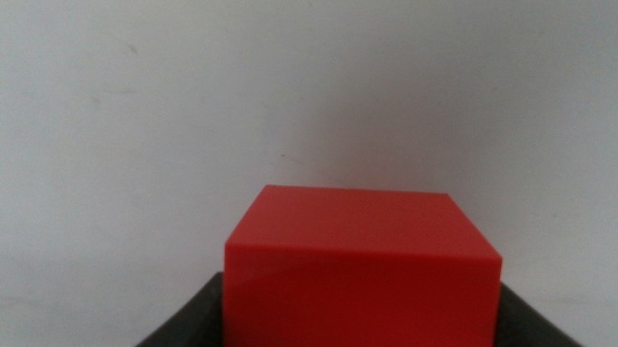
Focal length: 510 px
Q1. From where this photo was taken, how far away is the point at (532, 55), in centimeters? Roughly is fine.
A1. 14

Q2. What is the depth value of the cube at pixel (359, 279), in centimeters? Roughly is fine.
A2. 9

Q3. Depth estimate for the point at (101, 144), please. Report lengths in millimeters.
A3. 155

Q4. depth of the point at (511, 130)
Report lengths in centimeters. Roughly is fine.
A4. 15

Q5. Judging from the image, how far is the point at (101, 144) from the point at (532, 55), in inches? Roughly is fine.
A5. 5

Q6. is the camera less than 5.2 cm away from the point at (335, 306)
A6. no

